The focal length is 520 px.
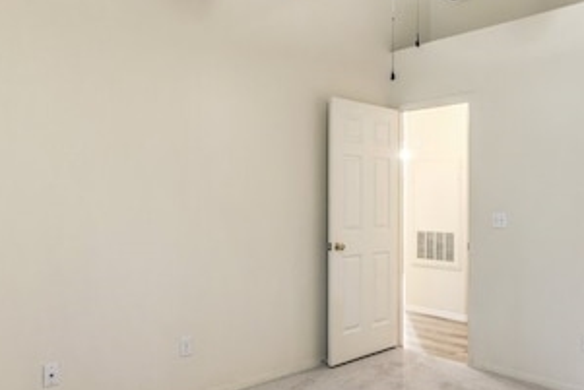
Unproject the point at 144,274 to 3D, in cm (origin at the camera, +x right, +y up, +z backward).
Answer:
(-85, -49, -344)

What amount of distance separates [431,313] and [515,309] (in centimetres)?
219

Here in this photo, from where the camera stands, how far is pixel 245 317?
12.5 ft

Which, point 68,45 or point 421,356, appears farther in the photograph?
point 421,356

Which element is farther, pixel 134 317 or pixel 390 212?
pixel 390 212

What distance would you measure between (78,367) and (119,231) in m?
0.78

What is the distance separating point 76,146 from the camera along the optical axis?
323cm

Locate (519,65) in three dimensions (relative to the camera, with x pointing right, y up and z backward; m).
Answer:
(1.65, 0.95, -3.57)

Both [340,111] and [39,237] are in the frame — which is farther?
[340,111]

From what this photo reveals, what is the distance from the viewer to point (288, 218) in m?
4.03

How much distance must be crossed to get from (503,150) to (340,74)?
4.81 ft

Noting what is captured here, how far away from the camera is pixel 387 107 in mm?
4500

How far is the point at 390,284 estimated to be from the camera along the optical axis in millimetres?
4467

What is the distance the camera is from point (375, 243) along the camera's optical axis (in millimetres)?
4354

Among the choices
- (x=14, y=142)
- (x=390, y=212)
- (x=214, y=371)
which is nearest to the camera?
(x=14, y=142)

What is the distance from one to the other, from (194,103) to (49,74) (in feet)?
2.64

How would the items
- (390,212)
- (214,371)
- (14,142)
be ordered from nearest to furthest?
(14,142)
(214,371)
(390,212)

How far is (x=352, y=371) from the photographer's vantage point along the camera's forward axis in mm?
3957

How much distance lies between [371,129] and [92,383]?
2.62 m

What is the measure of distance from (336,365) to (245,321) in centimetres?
84

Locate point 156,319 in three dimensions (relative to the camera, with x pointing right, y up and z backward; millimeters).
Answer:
(-791, -769, -3477)

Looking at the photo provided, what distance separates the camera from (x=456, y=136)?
5550 mm

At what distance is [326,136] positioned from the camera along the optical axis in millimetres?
4211
